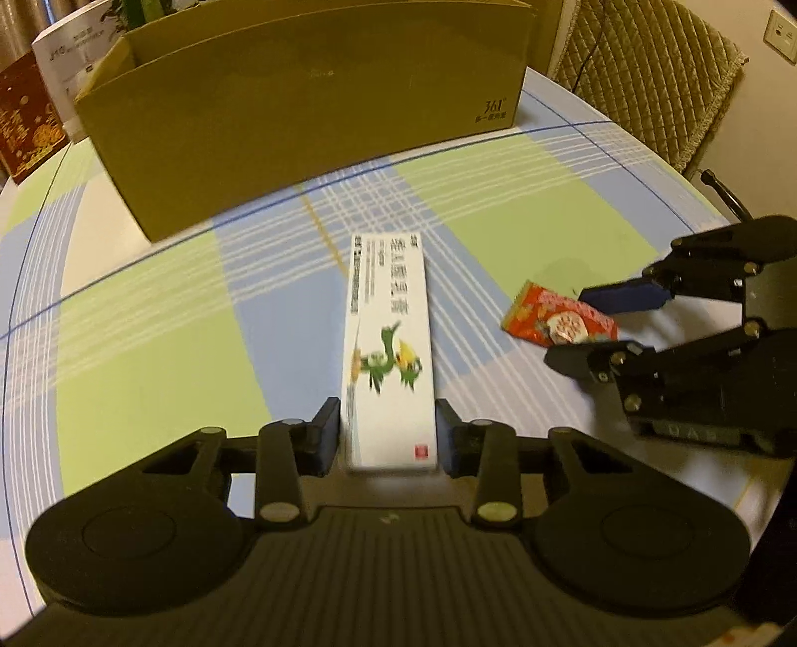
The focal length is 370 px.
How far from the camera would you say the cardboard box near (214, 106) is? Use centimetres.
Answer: 18.0
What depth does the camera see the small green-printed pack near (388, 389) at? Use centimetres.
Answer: 14.8
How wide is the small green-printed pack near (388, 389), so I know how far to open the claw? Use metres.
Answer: 0.037
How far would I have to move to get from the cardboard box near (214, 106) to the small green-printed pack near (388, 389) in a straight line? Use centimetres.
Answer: 19.1
